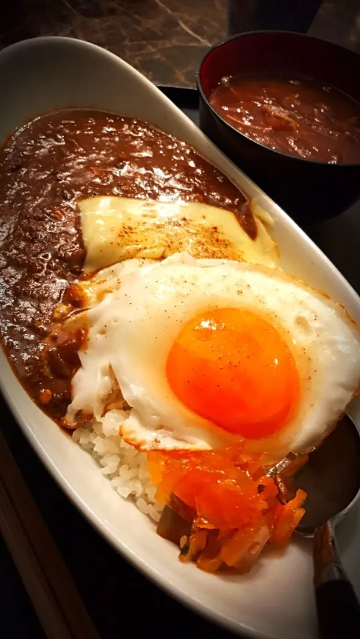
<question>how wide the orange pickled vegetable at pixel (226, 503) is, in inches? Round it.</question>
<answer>2 in</answer>
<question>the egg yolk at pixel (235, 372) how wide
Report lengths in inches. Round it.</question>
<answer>2 in</answer>
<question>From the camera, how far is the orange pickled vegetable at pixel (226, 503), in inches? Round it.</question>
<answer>9 in</answer>
